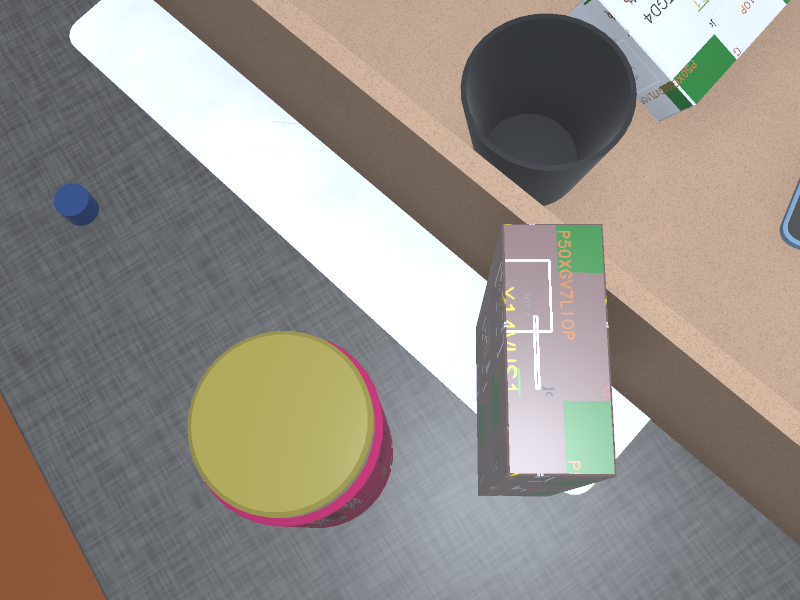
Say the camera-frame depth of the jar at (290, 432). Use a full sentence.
Relative to the camera, the jar at (290, 432) sits at a depth of 33.5cm.

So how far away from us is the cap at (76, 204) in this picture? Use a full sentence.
The camera sees the cap at (76, 204) at a depth of 50.1cm.

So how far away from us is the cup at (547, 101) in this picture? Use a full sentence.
The estimated depth of the cup at (547, 101) from the camera is 50.6cm.

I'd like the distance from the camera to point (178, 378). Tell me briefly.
The camera's distance to point (178, 378) comes out to 48.9cm.

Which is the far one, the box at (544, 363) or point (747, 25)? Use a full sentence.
Comparing the box at (544, 363) with point (747, 25), the object at greater depth is point (747, 25).

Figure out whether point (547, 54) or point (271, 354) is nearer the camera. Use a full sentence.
Comparing how far point (271, 354) and point (547, 54) are from the camera, the nearer is point (271, 354).

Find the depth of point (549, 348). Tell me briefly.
Point (549, 348) is at a depth of 31.0cm.

